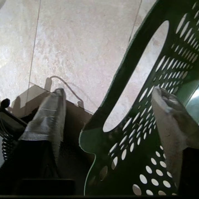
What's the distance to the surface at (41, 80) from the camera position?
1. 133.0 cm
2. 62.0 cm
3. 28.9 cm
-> 2
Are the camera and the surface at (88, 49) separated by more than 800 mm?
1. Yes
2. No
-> 2
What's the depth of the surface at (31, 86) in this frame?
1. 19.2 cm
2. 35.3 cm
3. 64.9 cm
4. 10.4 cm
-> 3
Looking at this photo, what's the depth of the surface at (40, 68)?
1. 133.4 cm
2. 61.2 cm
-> 2
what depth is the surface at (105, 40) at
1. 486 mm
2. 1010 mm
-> 1
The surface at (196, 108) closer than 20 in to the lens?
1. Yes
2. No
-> 1
